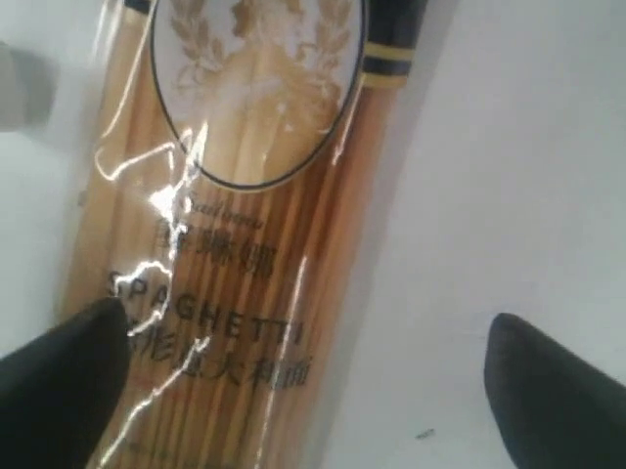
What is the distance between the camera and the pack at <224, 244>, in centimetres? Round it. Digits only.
13
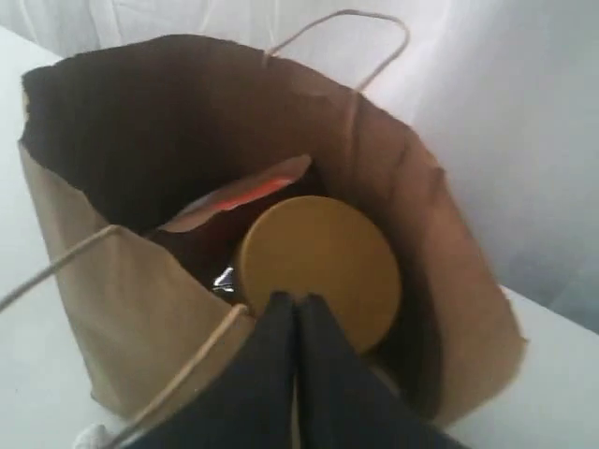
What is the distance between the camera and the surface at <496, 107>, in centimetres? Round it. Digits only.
49
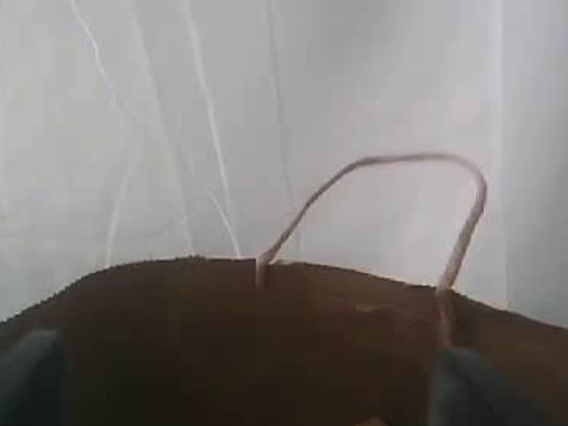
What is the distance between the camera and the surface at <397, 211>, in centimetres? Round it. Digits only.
56
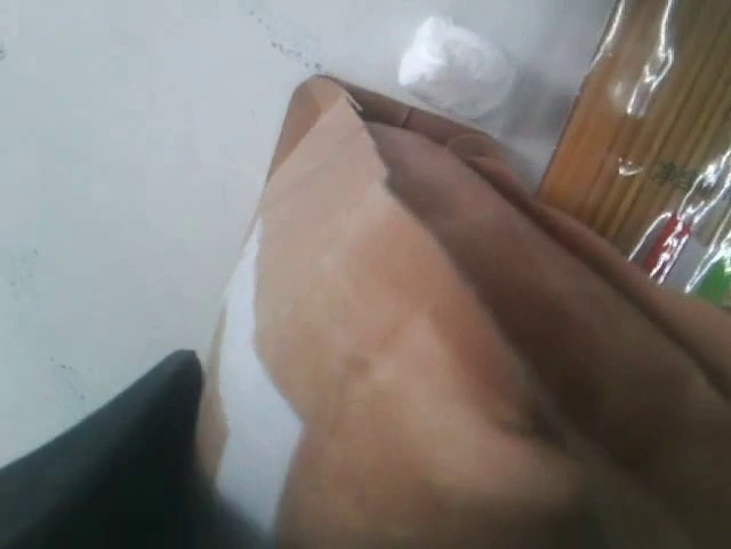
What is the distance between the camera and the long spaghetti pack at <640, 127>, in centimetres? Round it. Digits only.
15
